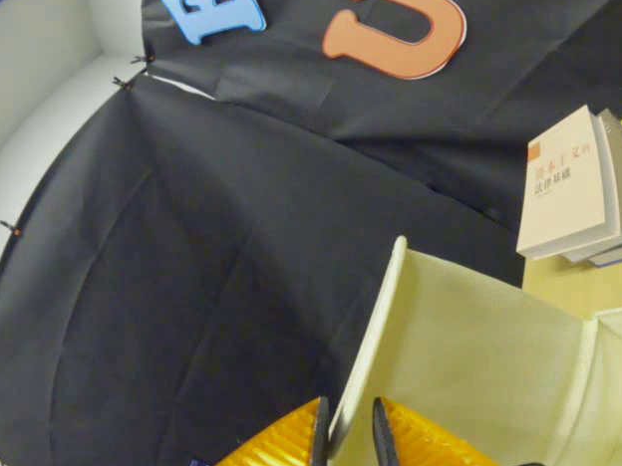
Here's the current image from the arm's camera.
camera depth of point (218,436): 71.3 centimetres
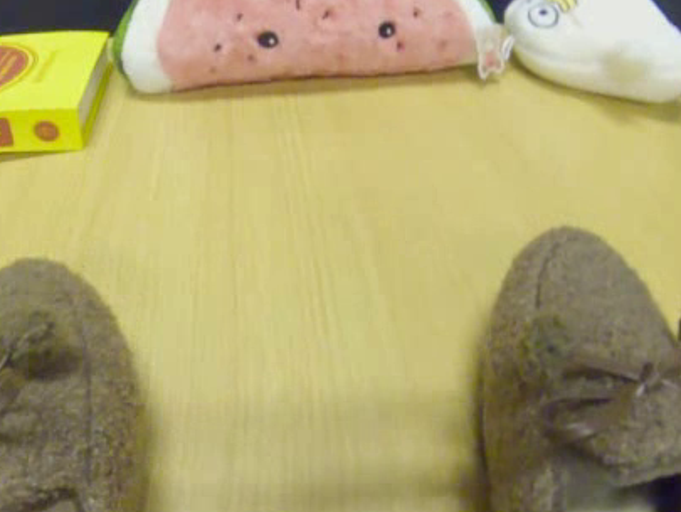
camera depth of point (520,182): 34.2 centimetres
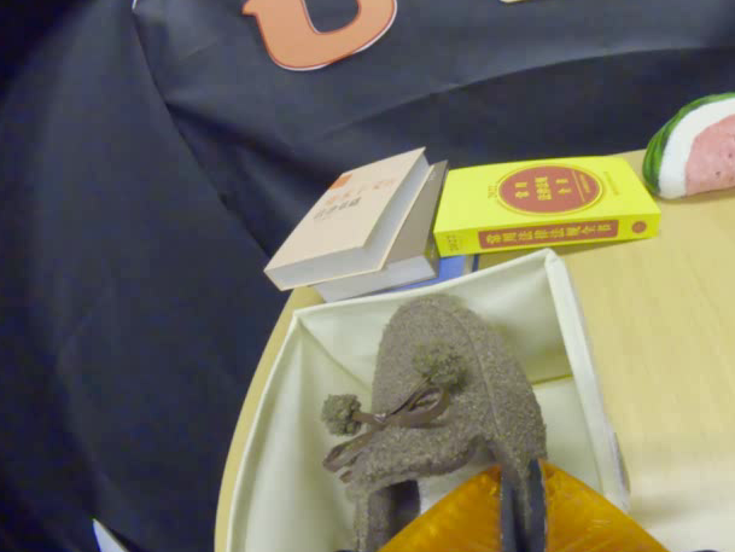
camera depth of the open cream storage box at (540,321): 21.6 centimetres
